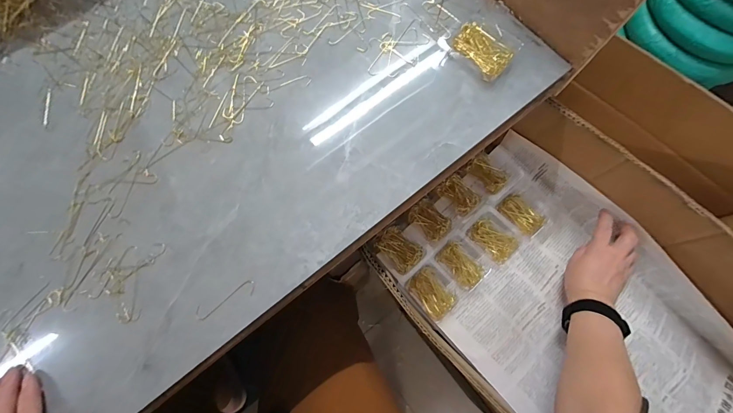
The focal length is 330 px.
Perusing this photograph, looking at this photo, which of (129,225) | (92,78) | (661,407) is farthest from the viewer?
(661,407)

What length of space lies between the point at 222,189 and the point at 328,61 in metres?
0.202

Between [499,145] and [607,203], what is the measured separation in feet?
0.641

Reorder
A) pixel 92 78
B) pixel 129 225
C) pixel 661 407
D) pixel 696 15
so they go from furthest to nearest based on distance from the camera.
pixel 696 15 > pixel 661 407 > pixel 92 78 > pixel 129 225

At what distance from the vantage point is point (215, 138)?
389 millimetres

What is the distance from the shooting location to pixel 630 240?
1.603 ft

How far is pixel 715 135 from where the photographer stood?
0.791 m

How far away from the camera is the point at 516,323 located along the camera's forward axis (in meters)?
0.525

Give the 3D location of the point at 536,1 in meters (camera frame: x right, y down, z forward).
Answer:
(0.209, -0.250, 0.409)

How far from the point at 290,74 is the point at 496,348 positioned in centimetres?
49.0

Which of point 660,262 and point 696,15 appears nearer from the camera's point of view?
point 660,262

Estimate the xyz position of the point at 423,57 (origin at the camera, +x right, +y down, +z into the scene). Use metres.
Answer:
(0.072, -0.185, 0.416)

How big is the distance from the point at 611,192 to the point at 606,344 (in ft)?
0.829

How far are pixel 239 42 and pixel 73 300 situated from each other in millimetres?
346

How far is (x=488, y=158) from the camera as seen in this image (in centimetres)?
60.0

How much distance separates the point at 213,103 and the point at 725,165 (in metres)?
1.132

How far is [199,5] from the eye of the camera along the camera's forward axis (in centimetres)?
44.5

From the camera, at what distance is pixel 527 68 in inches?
16.12

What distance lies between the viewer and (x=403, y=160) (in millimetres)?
379

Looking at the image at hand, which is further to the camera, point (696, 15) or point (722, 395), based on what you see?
point (696, 15)

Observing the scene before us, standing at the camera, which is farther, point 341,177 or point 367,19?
point 367,19

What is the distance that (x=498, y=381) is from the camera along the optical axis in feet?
1.623

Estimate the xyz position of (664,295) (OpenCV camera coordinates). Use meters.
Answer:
(0.488, 0.145, 0.546)
